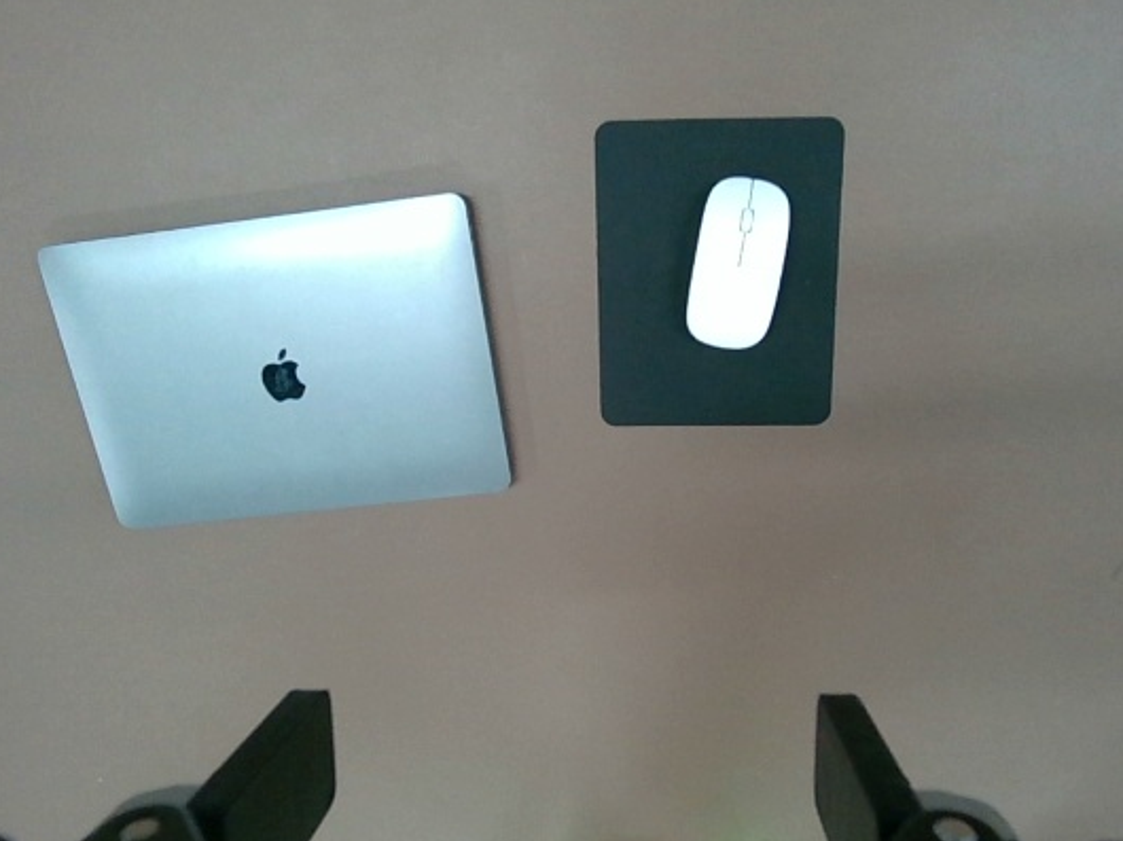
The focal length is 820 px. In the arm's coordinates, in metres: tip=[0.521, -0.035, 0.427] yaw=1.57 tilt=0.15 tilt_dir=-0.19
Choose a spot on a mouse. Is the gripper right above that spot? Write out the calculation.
Mouse: at (742, 231)
Going straight down, the gripper lands at: (628, 370)
Offset right in the picture ≈ 0.076 m
Offset up in the picture ≈ 0.095 m
Picture right, in the arm's axes = (cos(yaw), sin(yaw)) = (cos(1.57), sin(1.57)) = (0.001, 1.000)
Picture up, in the arm's axes = (-sin(yaw), cos(yaw)) = (-1.000, 0.001)
Move = offset right × picture right + offset up × picture up = 0.076 × (0.001, 1.000) + 0.095 × (-1.000, 0.001) = (-0.095, 0.076) m
Target = tip + move = (0.521, -0.035) + (-0.095, 0.076) = (0.426, 0.041) m
Length of the move = √((-0.095)² + 0.076²) = 0.122 m
Lined up (within 0.02 m)? 0.122 ≥ 0.02, so no
